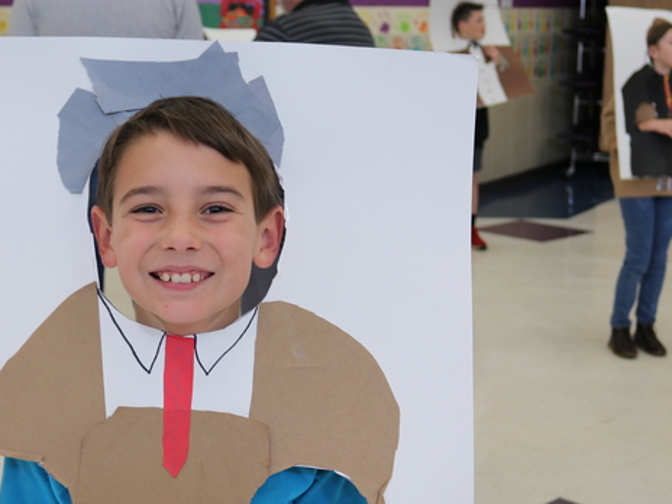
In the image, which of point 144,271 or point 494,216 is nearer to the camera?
point 144,271

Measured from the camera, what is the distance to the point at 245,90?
102 cm

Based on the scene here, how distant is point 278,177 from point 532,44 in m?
8.37

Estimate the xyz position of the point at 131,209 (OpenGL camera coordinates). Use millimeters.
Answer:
(-172, 36, -986)

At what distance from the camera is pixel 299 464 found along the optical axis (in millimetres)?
977

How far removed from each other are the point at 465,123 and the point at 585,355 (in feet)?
11.2

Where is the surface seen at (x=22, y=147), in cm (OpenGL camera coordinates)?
(-27, 9, -101)

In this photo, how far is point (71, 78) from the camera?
1.01 metres

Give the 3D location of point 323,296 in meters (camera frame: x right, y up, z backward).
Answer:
(-0.01, -0.04, -1.02)

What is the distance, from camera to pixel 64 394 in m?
0.98

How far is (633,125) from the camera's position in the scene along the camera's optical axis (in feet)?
13.6

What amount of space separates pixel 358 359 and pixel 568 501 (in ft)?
7.03

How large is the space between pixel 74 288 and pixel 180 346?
0.34 ft

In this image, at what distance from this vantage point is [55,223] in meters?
1.01

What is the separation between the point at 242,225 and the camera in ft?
3.26

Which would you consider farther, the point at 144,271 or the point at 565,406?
the point at 565,406

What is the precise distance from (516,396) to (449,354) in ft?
9.53

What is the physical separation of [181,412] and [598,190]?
25.9ft

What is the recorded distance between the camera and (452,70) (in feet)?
3.41

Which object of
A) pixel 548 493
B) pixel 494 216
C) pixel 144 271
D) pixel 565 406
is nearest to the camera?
pixel 144 271

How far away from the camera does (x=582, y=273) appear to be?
578cm

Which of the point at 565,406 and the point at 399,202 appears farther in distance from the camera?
the point at 565,406

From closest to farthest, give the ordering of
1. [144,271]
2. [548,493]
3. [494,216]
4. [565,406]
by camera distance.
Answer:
[144,271], [548,493], [565,406], [494,216]
